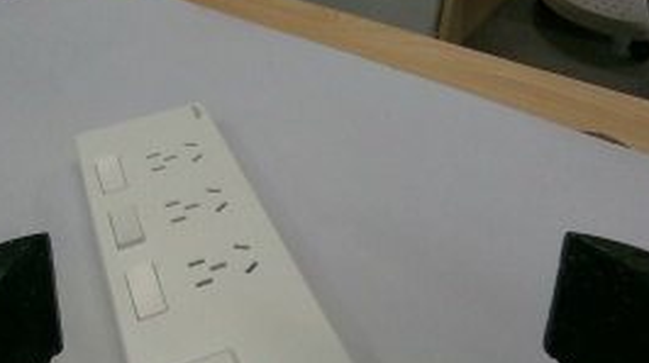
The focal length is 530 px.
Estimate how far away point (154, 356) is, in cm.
22.0
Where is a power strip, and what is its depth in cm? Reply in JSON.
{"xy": [208, 278], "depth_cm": 24.6}
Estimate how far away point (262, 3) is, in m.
0.544
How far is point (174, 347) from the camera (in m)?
0.222
